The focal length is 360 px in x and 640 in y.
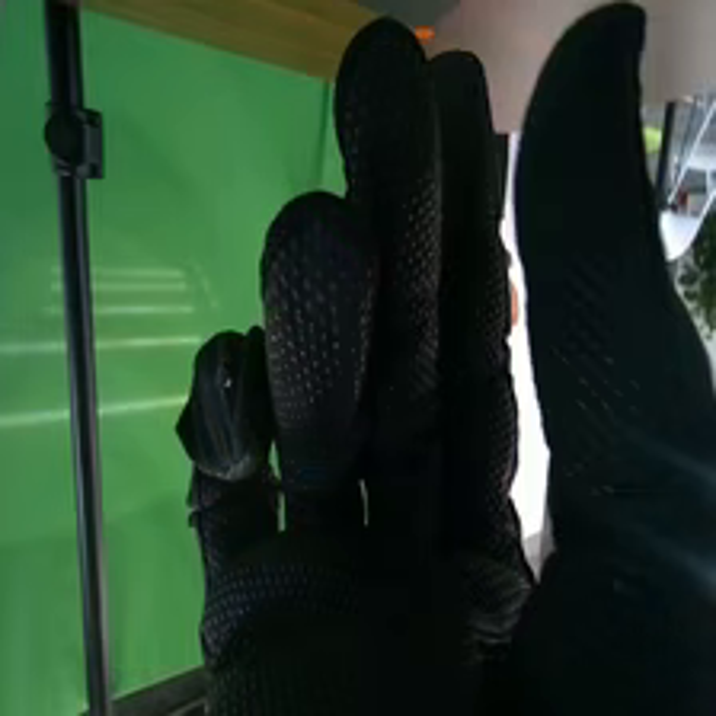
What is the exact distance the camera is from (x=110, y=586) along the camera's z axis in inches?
44.78

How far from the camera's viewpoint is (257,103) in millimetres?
1114

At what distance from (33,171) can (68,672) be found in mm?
845

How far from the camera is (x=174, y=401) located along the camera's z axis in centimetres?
113.4

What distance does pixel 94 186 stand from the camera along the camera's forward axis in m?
0.944

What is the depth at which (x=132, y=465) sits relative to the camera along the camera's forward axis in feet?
3.646

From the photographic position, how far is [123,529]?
1.129 m

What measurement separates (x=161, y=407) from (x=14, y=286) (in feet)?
1.256

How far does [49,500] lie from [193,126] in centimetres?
72.9

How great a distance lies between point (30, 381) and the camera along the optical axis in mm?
956

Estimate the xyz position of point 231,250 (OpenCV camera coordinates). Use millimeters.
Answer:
(-410, -186, 1140)

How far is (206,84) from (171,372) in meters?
0.497

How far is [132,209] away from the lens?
992mm

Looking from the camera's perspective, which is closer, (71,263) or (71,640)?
(71,263)

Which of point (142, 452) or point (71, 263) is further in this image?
point (142, 452)

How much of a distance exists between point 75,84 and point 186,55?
2.737 ft

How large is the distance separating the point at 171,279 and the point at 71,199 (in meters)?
0.847

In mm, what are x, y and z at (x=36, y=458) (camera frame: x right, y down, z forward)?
(-900, 161, 992)

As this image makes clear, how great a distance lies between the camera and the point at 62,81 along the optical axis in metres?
0.280

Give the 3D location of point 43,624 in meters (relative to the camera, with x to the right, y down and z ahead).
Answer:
(-0.940, 0.448, 1.059)

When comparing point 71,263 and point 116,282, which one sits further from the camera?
point 116,282
